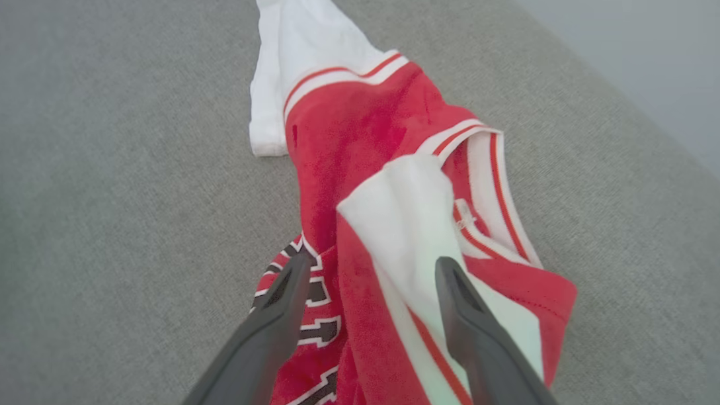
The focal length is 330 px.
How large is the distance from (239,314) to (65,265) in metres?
0.119

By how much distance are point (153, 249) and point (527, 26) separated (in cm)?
32.2

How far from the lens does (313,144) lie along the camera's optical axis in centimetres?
15.2

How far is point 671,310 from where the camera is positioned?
18.2 centimetres

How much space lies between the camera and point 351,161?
0.532ft

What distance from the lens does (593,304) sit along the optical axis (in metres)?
0.179

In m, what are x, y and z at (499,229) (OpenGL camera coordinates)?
(0.077, -0.015, -0.180)

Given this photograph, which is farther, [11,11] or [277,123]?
[11,11]

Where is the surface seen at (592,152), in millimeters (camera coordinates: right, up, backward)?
(161, 35, -222)

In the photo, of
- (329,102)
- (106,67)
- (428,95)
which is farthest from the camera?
(106,67)

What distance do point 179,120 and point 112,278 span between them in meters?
0.107

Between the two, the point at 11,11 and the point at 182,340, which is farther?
the point at 11,11

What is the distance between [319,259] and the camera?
0.147 metres

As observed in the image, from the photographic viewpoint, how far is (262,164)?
20.9cm

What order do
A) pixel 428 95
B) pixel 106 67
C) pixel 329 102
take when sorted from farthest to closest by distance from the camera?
pixel 106 67
pixel 428 95
pixel 329 102

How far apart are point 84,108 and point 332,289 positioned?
22.9 cm

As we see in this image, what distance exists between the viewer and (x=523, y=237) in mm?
180

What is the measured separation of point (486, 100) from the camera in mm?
232

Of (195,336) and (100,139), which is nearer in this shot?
(195,336)

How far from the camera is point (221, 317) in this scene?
0.180 meters

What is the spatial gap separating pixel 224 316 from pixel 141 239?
7.2 cm

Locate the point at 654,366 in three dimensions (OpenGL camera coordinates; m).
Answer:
(0.162, -0.090, -0.169)

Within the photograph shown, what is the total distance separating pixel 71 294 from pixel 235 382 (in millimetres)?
199
